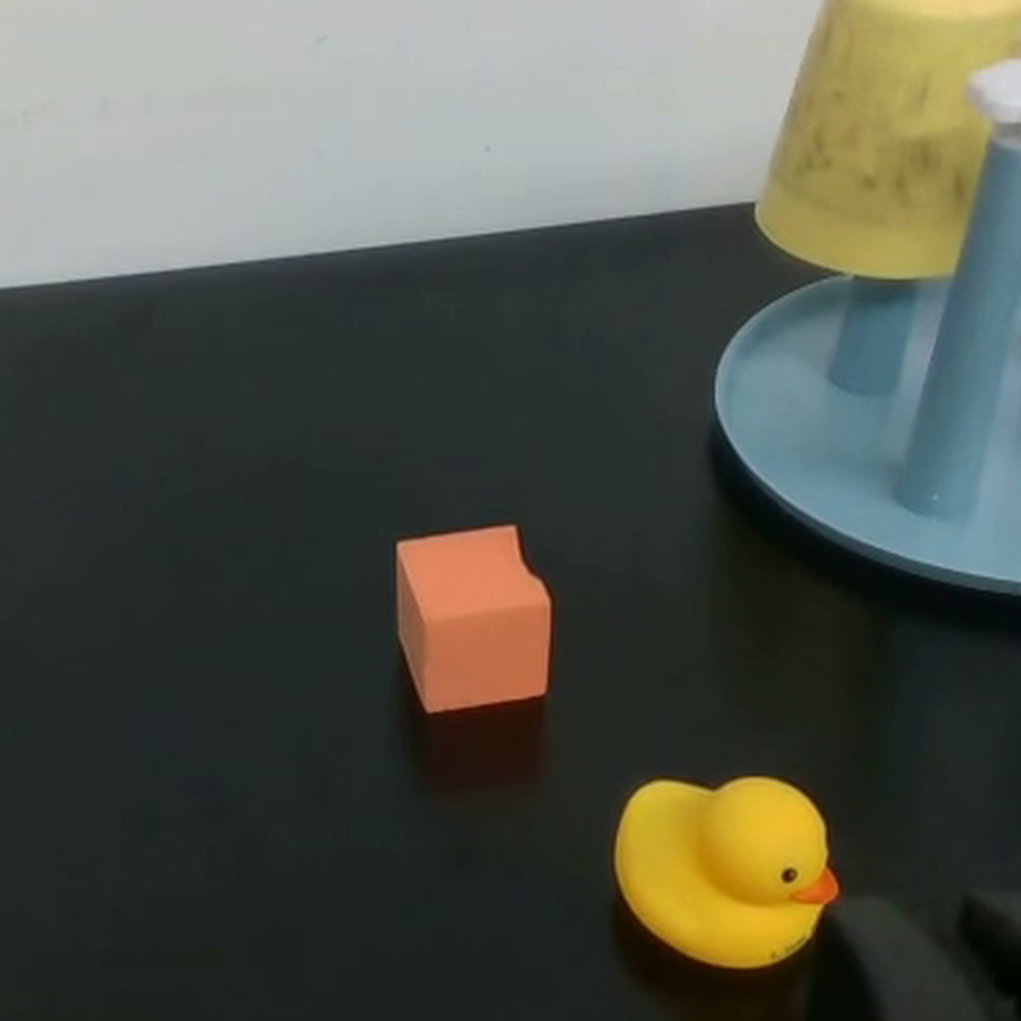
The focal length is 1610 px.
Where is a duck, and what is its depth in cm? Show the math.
Location: (724, 868)
Edges: (615, 872), (830, 872)
Apparent size = 830 - 615 = 215 px
True size ≈ 5.1 cm
Depth = focal length · true size / apparent size = 1610 · 5.1 / 215 = 38.2 cm
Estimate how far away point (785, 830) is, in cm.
38.9
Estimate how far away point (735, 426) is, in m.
0.56
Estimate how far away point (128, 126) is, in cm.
67.0
